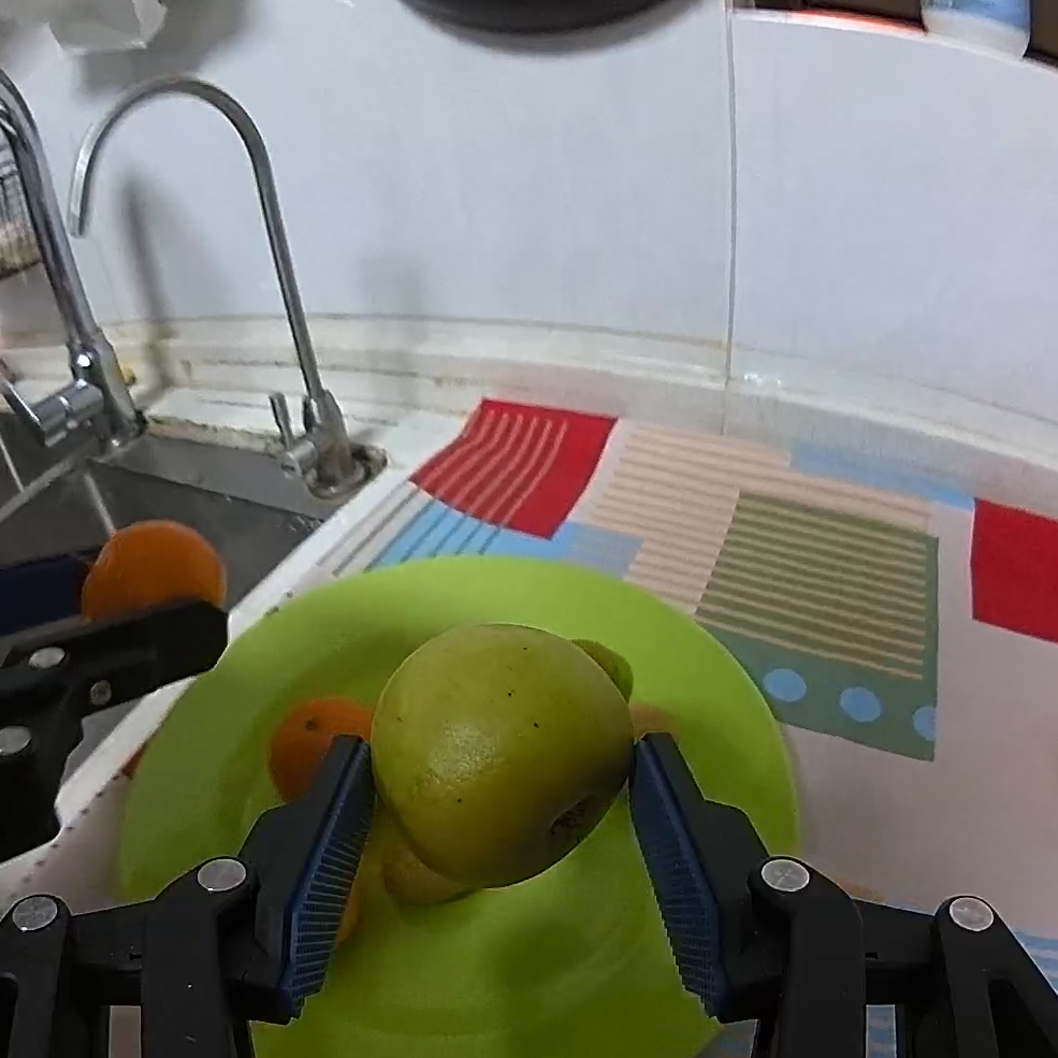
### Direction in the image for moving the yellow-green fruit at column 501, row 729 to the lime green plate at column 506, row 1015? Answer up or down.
Down

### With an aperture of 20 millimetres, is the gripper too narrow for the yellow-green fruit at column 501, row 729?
Yep

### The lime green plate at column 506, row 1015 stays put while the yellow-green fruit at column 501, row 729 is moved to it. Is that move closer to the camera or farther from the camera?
Farther

